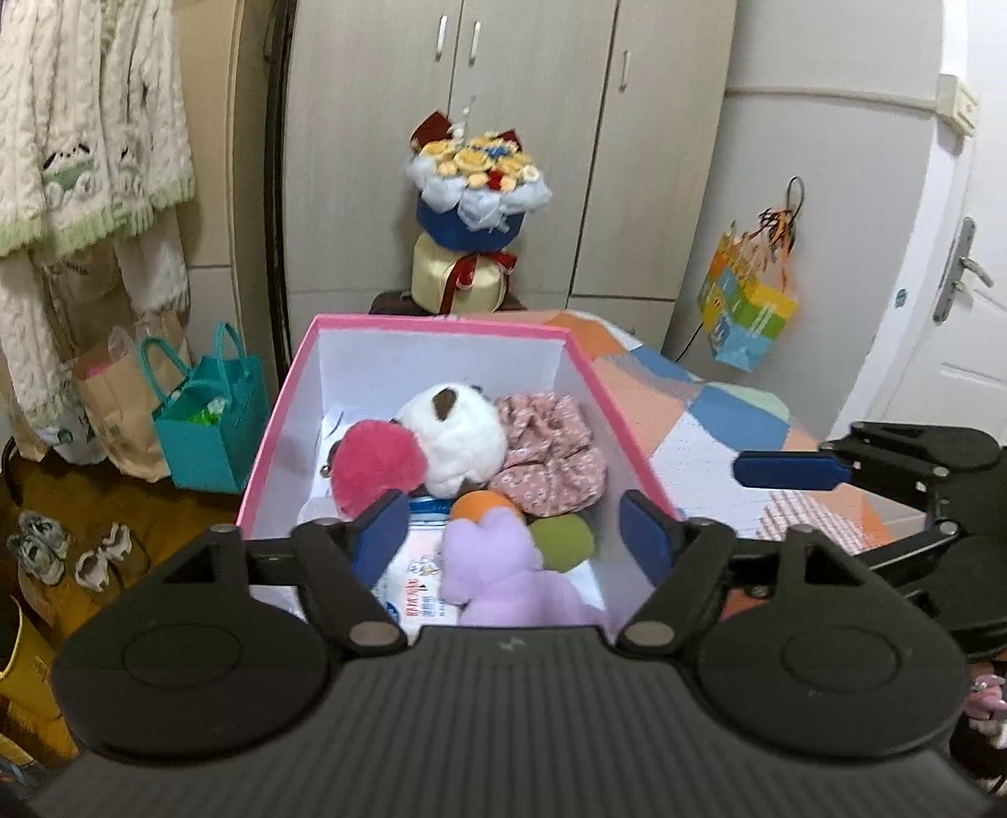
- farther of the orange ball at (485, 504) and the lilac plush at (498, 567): the orange ball
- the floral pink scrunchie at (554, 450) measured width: 2.5 inches
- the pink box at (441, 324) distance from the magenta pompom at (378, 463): 5.5 inches
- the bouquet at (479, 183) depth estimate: 28.7 inches
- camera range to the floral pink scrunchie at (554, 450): 12.3 inches
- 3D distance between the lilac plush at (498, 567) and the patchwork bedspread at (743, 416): 15.5 inches
